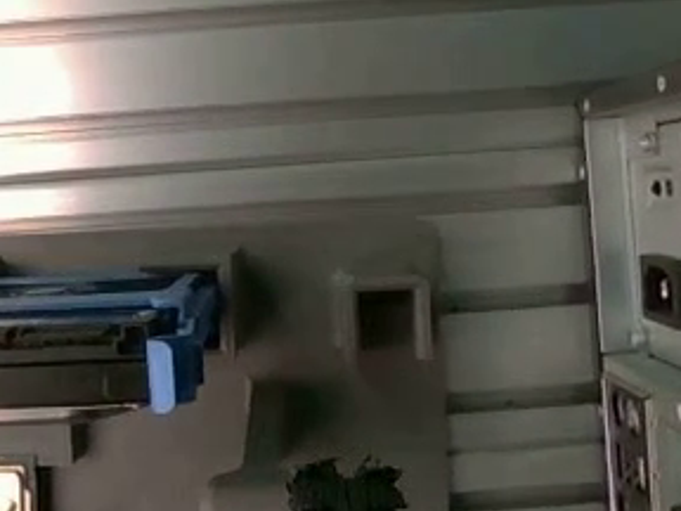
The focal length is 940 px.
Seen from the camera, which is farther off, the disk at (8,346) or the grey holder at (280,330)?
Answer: I'd go with the grey holder.
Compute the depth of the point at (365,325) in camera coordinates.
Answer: I'd say 35.6 centimetres.
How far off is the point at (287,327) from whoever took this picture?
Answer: Looks like 36.9 centimetres.
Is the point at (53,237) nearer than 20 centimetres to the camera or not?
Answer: No
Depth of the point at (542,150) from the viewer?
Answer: 37.7 centimetres or so.
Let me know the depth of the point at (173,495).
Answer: I'd estimate 37.0 centimetres.
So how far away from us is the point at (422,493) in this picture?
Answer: Roughly 37.7 centimetres from the viewpoint.
